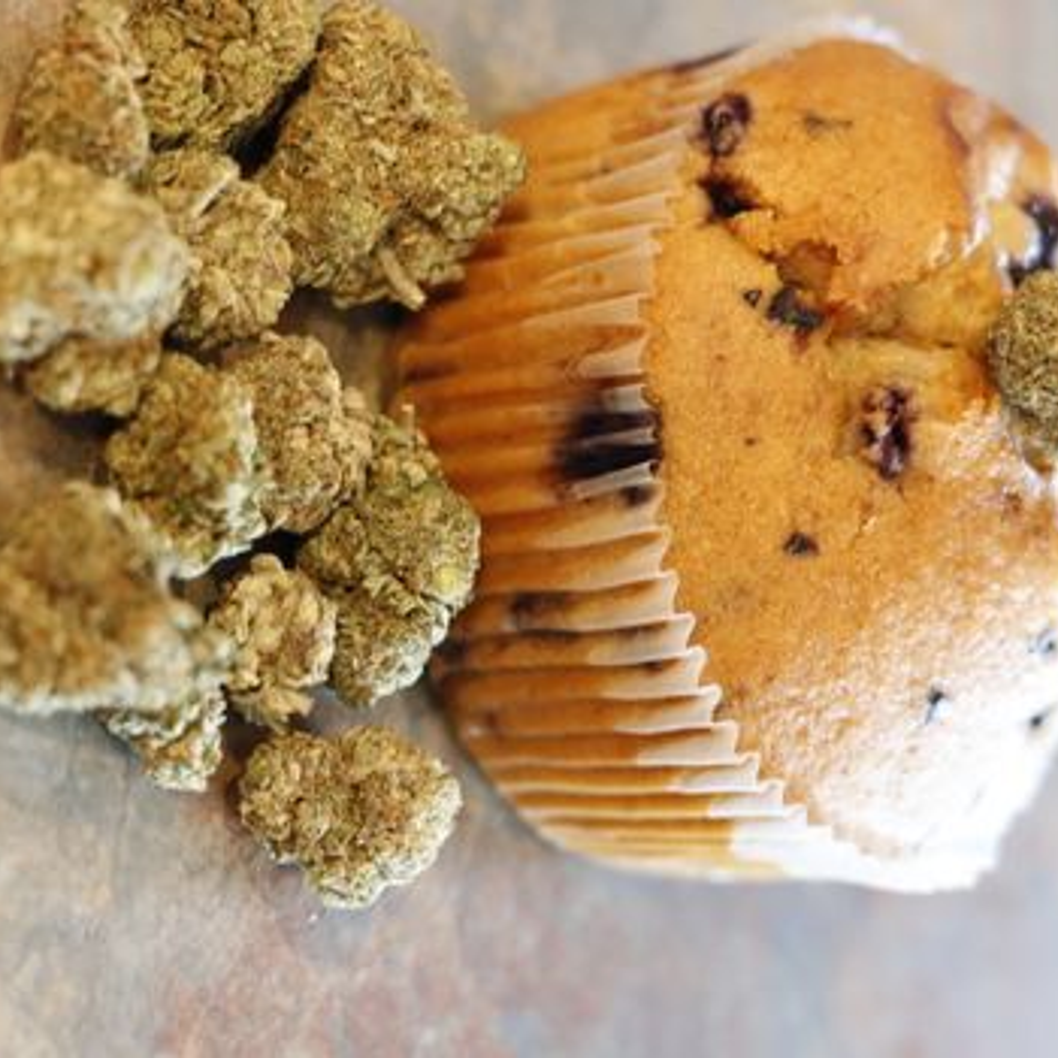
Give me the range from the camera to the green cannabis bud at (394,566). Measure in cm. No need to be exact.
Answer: 25
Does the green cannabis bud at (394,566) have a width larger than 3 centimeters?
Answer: No.
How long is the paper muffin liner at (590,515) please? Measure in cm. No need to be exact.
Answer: 7
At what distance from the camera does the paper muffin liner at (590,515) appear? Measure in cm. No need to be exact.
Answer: 25
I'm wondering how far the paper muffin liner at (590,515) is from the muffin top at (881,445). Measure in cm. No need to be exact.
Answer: 3
